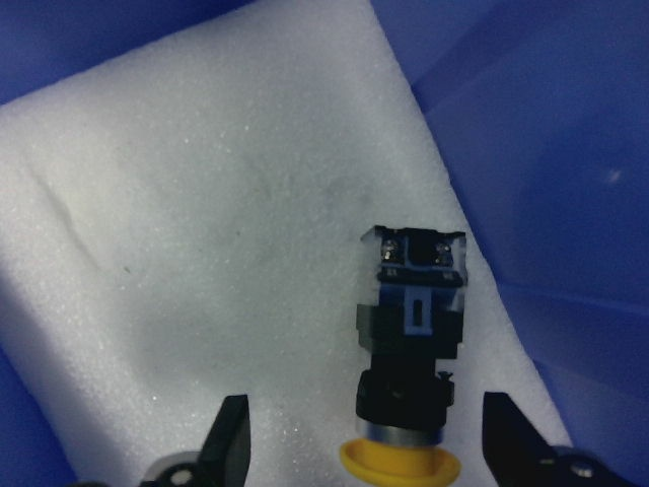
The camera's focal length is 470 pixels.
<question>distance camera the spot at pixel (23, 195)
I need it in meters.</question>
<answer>0.160 m</answer>
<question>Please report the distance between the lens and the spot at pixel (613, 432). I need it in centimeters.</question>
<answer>15.8 cm</answer>
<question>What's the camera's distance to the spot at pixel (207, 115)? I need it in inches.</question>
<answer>6.6 in</answer>
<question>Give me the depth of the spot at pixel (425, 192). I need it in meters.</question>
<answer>0.179 m</answer>
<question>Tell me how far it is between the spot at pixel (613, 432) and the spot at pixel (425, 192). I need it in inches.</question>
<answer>4.1 in</answer>
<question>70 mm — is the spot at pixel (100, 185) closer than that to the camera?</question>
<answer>no</answer>
